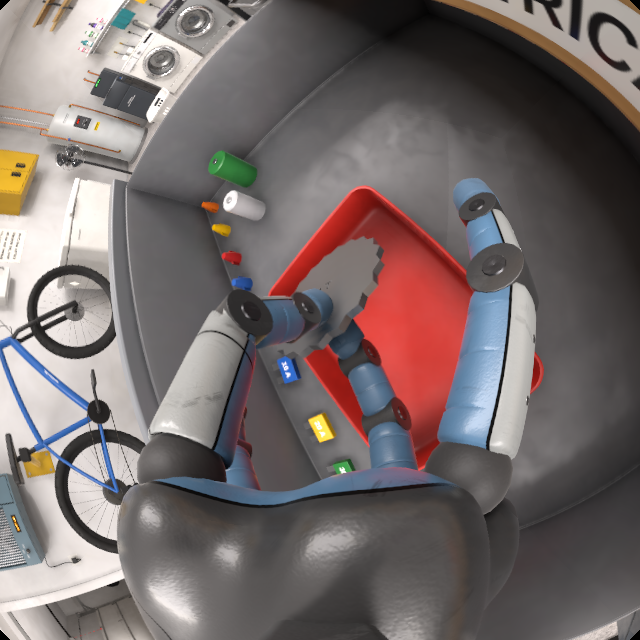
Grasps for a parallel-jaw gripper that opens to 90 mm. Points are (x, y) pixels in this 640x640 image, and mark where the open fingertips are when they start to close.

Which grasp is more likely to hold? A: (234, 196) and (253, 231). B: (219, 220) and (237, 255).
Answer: A

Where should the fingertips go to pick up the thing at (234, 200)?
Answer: [[240, 225], [255, 189]]

